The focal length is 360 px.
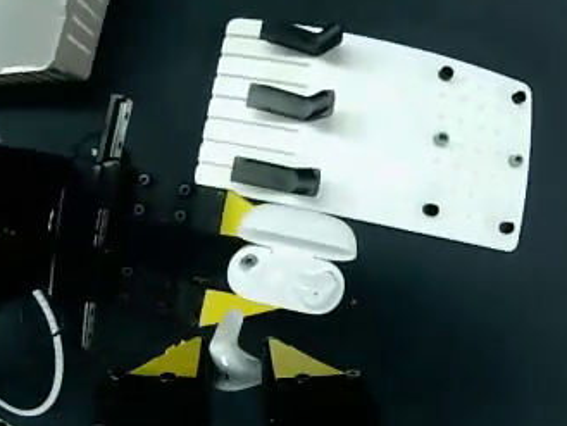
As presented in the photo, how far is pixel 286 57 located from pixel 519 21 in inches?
10.37

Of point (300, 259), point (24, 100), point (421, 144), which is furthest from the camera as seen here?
point (24, 100)

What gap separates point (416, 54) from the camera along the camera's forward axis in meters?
0.290

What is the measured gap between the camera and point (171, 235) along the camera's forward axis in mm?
161

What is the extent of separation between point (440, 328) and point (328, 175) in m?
0.175

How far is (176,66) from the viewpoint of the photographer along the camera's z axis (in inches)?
12.28

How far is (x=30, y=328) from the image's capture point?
12.99 inches

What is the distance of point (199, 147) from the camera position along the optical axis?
1.022 ft

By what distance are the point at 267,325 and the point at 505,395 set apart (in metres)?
0.272

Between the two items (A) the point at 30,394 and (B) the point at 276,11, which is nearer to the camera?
(B) the point at 276,11

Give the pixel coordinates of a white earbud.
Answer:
(224,354)

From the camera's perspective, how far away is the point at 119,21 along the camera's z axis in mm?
315

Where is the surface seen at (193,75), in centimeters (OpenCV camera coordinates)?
(-8.0, -12.8, 31.1)

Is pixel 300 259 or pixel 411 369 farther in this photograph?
pixel 411 369

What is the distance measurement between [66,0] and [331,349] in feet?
1.276

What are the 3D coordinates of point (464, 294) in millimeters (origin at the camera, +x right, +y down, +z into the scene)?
(168, 74, 301)

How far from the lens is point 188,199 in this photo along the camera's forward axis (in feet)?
0.525

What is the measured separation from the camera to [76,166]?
154 mm
